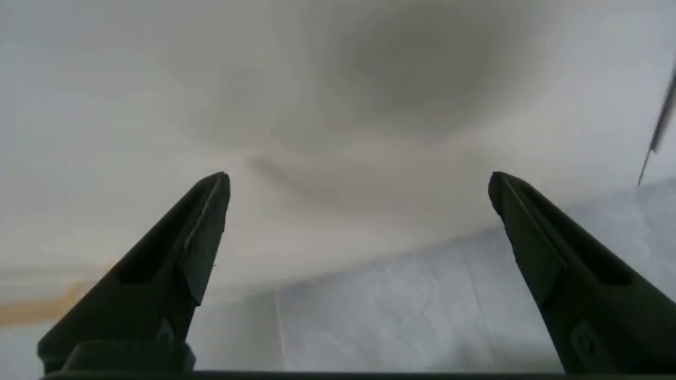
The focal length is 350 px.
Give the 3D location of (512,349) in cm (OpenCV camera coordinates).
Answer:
(31.3, 28.4, 60.1)

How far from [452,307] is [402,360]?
0.166 m

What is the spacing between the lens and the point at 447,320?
2.237 ft

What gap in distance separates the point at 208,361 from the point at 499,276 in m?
0.638

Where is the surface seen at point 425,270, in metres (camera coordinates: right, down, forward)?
(0.188, 0.172, 0.720)

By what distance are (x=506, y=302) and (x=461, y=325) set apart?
3.94 inches

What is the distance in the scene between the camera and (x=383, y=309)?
2.537ft

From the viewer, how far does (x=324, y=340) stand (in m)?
0.868

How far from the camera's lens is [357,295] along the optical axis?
0.821m

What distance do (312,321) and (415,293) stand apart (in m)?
0.315

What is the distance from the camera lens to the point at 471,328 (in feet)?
2.134

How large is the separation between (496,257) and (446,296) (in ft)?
0.424

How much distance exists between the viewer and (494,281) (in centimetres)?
63.4

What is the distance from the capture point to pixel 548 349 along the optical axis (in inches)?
22.33

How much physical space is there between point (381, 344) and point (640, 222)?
52.9 centimetres

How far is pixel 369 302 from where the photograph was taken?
2.627 ft

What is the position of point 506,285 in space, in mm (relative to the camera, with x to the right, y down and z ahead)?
(310, 176, 621)

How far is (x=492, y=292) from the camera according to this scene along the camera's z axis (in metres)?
0.634
